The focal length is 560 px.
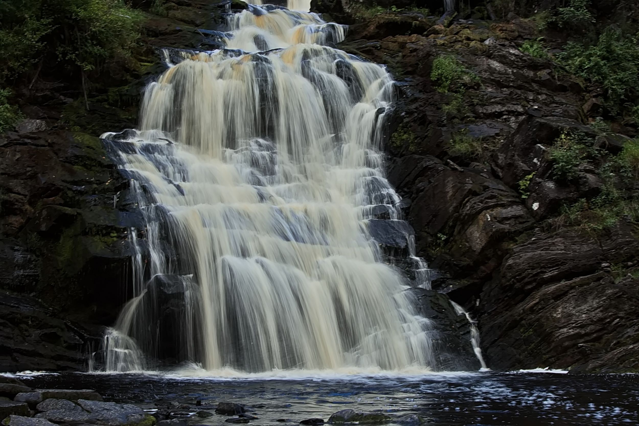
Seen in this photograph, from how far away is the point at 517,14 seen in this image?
78.7ft

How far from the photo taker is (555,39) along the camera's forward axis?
2142cm

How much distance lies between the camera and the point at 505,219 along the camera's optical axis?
13484 millimetres

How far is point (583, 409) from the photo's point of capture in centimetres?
661

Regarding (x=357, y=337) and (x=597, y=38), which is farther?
(x=597, y=38)

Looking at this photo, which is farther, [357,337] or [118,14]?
[118,14]

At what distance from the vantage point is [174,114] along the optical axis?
694 inches

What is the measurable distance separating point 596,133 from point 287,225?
329 inches

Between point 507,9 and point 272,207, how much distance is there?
16.3 meters

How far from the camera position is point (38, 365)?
10.4m

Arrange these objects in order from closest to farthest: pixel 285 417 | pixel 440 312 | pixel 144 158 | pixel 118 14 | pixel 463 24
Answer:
pixel 285 417, pixel 440 312, pixel 144 158, pixel 118 14, pixel 463 24

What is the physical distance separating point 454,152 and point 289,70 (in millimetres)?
6918

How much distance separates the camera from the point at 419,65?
65.5 ft

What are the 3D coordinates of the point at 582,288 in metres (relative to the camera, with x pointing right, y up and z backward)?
(5.26, -1.52, -11.23)

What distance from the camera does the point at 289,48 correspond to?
2108 cm

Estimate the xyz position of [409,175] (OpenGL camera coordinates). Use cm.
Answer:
(256, 106, -1605)

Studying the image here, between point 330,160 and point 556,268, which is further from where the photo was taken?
point 330,160

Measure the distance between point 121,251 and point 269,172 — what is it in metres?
5.91

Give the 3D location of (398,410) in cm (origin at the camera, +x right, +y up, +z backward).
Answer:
(95, -238, -676)

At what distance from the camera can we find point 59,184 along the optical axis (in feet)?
43.0

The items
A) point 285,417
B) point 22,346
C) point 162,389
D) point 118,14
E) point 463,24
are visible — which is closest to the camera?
point 285,417

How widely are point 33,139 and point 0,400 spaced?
991 centimetres

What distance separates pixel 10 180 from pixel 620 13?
70.8 ft
